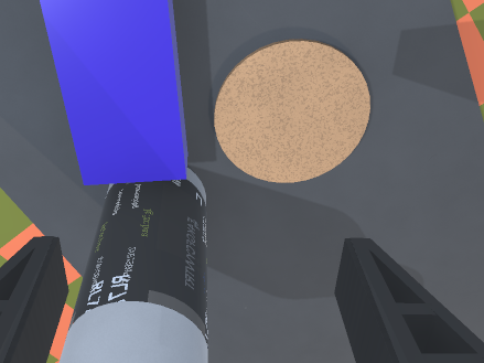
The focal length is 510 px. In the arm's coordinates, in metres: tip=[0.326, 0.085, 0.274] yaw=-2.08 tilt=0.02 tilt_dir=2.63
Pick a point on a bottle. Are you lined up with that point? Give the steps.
Bottle: at (139, 323)
Going straight down, the gripper lands at: (202, 31)
Error right in the image ≈ -0.025 m
Error up in the image ≈ -0.082 m
Image right, in the arm's axes = (cos(yaw), sin(yaw)) = (cos(-2.08), sin(-2.08)) = (-0.487, -0.873)
Image up, in the arm's axes = (-sin(yaw), cos(yaw)) = (0.873, -0.487)
Move = error right × image right + error up × image up = -0.025 × (-0.487, -0.873) + (-0.082) × (0.873, -0.487) = (-0.059, 0.062) m
Target = tip + move = (0.326, 0.085) + (-0.059, 0.062) = (0.267, 0.147) m
Distance to move = √((-0.059)² + 0.062²) = 0.086 m
Lined up (within 0.02 m)? 0.086 ≥ 0.02, so no
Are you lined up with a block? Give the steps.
Block: at (114, 46)
Going straight down, the gripper lands at: (202, 31)
Error right in the image ≈ -0.045 m
Error up in the image ≈ 0.001 m
Image right, in the arm's axes = (cos(yaw), sin(yaw)) = (cos(-2.08), sin(-2.08)) = (-0.487, -0.873)
Image up, in the arm's axes = (-sin(yaw), cos(yaw)) = (0.873, -0.487)
Move = error right × image right + error up × image up = -0.045 × (-0.487, -0.873) + 0.001 × (0.873, -0.487) = (0.023, 0.039) m
Target = tip + move = (0.326, 0.085) + (0.023, 0.039) = (0.349, 0.124) m
Distance to move = √(0.023² + 0.039²) = 0.045 m
Lined up (within 0.02 m)? 0.045 ≥ 0.02, so no
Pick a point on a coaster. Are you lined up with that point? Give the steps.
Coaster: at (291, 110)
Going straight down, the gripper lands at: (202, 31)
Error right in the image ≈ 0.055 m
Error up in the image ≈ -0.047 m
Image right, in the arm's axes = (cos(yaw), sin(yaw)) = (cos(-2.08), sin(-2.08)) = (-0.487, -0.873)
Image up, in the arm's axes = (-sin(yaw), cos(yaw)) = (0.873, -0.487)
Move = error right × image right + error up × image up = 0.055 × (-0.487, -0.873) + (-0.047) × (0.873, -0.487) = (-0.068, -0.025) m
Target = tip + move = (0.326, 0.085) + (-0.068, -0.025) = (0.258, 0.060) m
Distance to move = √((-0.068)² + (-0.025)²) = 0.072 m
Lined up (within 0.02 m)? 0.072 ≥ 0.02, so no
